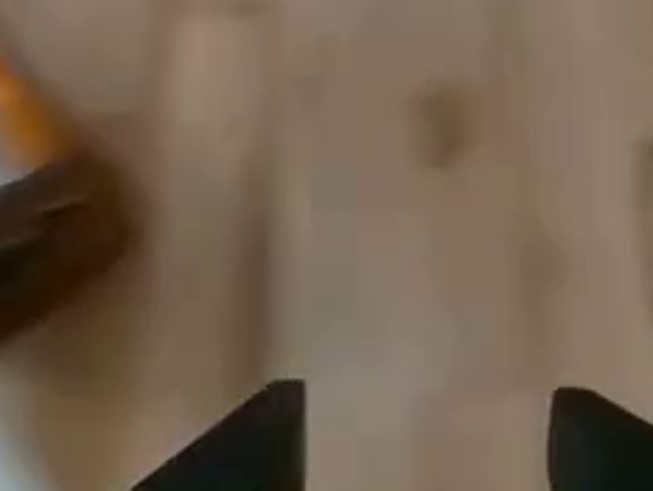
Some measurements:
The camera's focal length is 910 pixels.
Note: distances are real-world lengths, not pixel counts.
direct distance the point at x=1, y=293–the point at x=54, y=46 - 13.6 centimetres.
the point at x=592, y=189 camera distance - 34.6 centimetres.
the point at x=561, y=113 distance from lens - 36.1 centimetres.
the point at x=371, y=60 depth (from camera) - 37.7 centimetres.
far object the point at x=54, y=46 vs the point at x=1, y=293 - The point at x=54, y=46.
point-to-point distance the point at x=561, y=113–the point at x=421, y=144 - 5.8 centimetres.
